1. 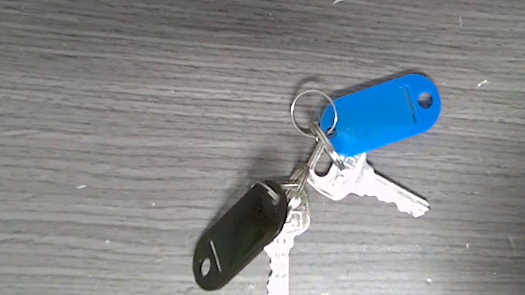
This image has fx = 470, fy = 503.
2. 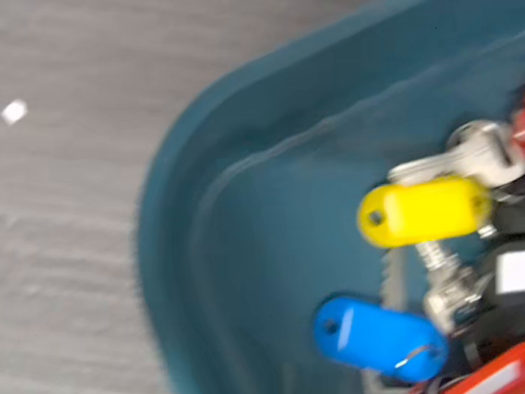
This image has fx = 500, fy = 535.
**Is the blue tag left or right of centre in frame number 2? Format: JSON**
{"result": "right"}

